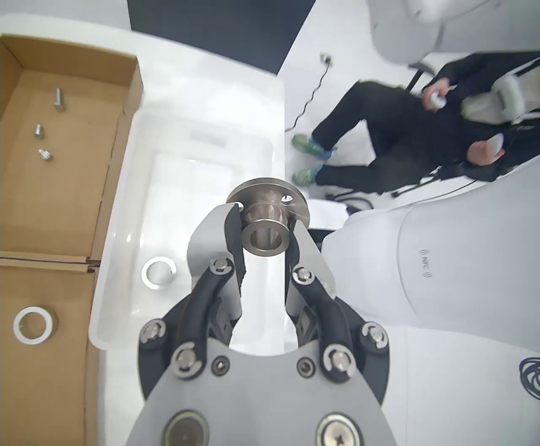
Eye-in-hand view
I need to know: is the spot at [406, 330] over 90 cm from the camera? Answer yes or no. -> Yes.
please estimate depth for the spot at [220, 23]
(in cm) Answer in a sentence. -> From where the picture was taken, the spot at [220, 23] is about 82.8 cm away.
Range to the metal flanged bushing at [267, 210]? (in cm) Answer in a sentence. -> In this image, the depth of the metal flanged bushing at [267, 210] is roughly 12.6 cm.
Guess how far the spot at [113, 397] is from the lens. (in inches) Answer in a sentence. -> From where the picture was taken, the spot at [113, 397] is about 10.3 in away.
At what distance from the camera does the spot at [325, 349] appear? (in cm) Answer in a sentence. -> From the viewpoint of this photo, the spot at [325, 349] is 6.2 cm away.
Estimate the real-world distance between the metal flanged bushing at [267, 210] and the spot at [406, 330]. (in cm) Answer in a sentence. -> The real-world distance between the metal flanged bushing at [267, 210] and the spot at [406, 330] is approximately 177.6 cm.
